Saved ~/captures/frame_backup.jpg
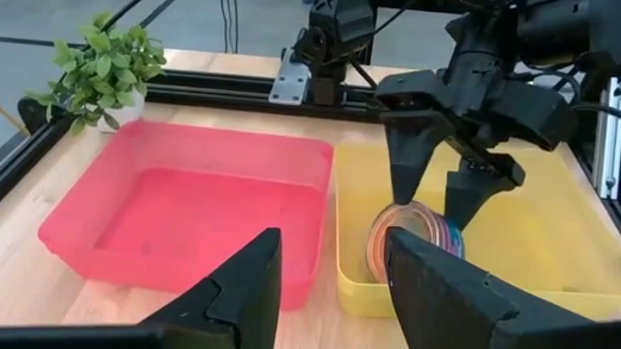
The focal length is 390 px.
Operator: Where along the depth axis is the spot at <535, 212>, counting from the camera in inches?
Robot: 17.9 inches.
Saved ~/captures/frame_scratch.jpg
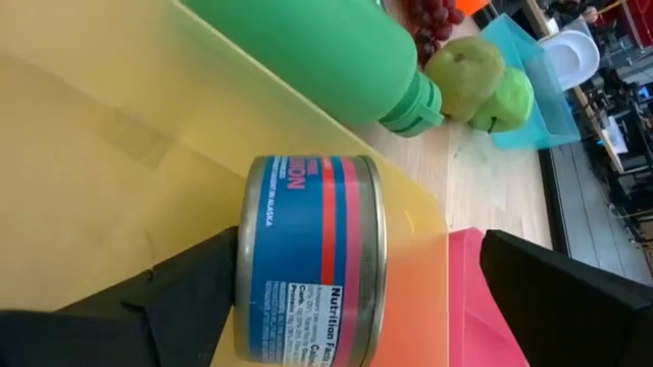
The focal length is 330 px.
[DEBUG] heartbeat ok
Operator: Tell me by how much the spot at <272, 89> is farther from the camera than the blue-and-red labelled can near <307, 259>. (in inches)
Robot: 3.5 inches.
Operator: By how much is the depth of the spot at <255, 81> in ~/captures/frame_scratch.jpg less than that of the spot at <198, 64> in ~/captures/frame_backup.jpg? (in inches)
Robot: 19.8 inches.
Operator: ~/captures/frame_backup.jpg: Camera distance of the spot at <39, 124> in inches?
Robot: 21.6 inches.
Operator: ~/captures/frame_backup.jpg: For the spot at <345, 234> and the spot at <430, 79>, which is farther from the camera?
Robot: The spot at <345, 234>.
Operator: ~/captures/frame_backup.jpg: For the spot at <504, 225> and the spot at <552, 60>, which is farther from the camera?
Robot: The spot at <504, 225>.
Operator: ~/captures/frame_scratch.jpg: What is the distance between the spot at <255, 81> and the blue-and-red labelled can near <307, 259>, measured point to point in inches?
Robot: 4.7 inches.
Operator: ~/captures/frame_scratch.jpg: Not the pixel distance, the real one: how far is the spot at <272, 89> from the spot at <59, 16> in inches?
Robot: 3.8 inches.
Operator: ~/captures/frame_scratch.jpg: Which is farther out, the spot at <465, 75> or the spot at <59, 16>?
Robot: The spot at <465, 75>.
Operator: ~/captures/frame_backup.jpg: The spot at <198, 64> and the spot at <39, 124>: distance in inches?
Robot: 10.5 inches.
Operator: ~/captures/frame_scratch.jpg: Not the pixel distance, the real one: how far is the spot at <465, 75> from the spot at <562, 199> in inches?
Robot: 15.2 inches.
